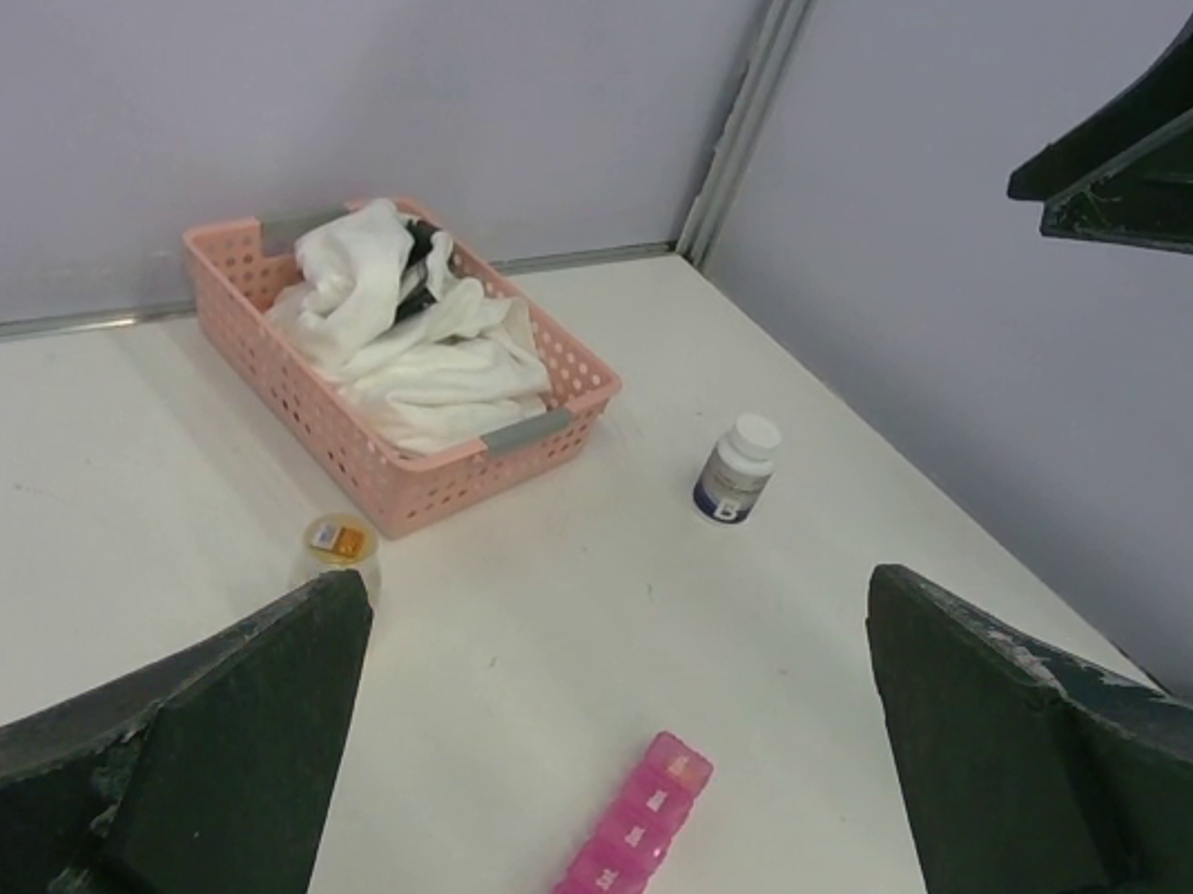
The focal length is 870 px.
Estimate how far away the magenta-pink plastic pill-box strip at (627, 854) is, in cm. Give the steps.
Physical size ~ 3.8 cm
Edges: (593, 832), (653, 872)
Size in pixels = sqrt((653 - 593)**2 + (872 - 832)**2) = 72 px
Distance from the camera = focal length * physical size / size in pixels = 870 * 3.8 / 72 = 45.9 cm
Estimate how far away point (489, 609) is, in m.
0.583
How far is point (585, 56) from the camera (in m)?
0.810
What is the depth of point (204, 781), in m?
0.091
